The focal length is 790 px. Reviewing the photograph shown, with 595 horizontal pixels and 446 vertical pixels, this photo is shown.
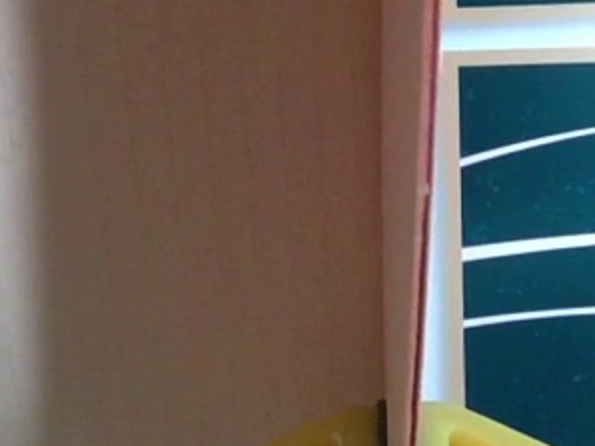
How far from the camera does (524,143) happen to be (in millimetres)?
576

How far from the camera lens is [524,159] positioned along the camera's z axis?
0.58m

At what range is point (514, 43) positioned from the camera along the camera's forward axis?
22.15 inches

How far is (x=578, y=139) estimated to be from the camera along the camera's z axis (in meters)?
0.57

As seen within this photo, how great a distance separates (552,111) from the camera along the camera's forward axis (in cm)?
56.7

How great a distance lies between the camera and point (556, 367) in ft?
2.00

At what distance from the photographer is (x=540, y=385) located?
61.4 centimetres

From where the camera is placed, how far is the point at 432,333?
24.45 inches

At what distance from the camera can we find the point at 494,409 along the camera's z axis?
62.5 centimetres
